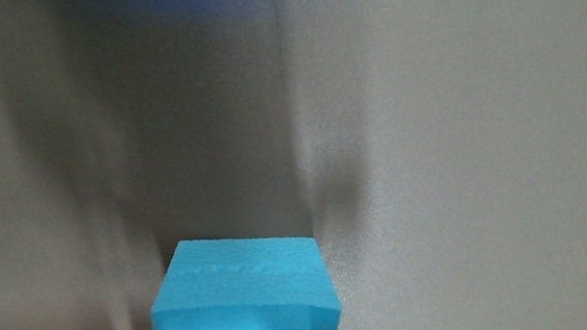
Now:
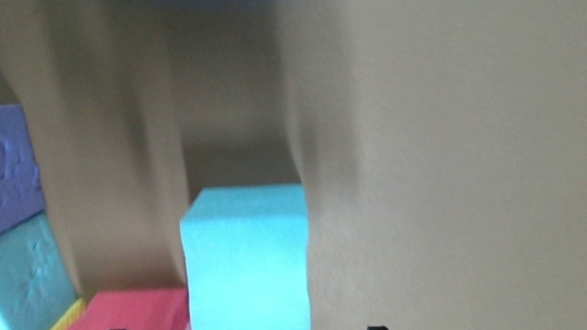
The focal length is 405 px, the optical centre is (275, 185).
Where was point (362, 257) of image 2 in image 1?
[362, 328]
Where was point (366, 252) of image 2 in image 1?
[368, 322]
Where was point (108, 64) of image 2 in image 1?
[13, 79]
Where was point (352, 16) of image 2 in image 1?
[350, 13]
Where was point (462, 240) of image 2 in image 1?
[491, 305]
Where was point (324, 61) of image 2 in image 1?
[312, 76]
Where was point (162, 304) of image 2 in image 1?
out of view
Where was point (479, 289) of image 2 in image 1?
out of view
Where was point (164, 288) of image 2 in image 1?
out of view
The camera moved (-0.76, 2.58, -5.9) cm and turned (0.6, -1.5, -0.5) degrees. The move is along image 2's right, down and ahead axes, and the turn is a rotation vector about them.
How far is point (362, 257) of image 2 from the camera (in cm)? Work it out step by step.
In image 1: (362, 328)
Lens distortion: small
Corrected for the turn = (362, 328) rotated by (-0.6, 1.5, 0.5) degrees = (372, 334)
Shift in y = 334 - 257 = 77 px
Pixels from centre = 334 - 185 = 149 px
Depth = (focal length × move down - pixels from centre × move ahead) / shift = (405 × 2.58 - 149 × (-5.9)) / 77 = (1044.9 - (-879.1)) / 77 = 1924 / 77 = 25.0 cm
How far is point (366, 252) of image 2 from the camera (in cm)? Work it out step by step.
In image 1: (368, 322)
Lens distortion: small
Corrected for the turn = (368, 322) rotated by (-0.6, 1.5, 0.5) degrees = (378, 328)
Shift in y = 328 - 252 = 76 px
Pixels from centre = 328 - 185 = 143 px
Depth = (focal length × move down - pixels from centre × move ahead) / shift = (405 × 2.58 - 143 × (-5.9)) / 76 = (1044.9 - (-843.7)) / 76 = 1888.6 / 76 = 24.8 cm
